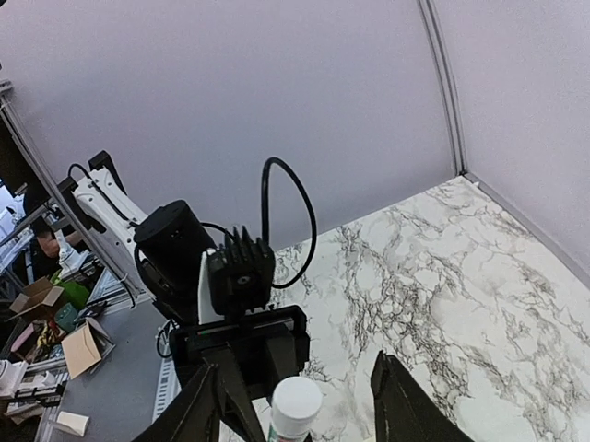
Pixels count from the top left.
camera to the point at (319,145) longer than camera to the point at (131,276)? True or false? False.
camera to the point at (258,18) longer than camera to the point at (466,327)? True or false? True.
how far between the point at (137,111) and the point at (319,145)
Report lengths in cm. 43.1 centimeters.
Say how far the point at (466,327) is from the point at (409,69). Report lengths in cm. 57.5 centimeters.
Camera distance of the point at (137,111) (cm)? 63.9 centimeters.
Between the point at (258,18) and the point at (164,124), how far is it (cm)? 31.3 centimeters.
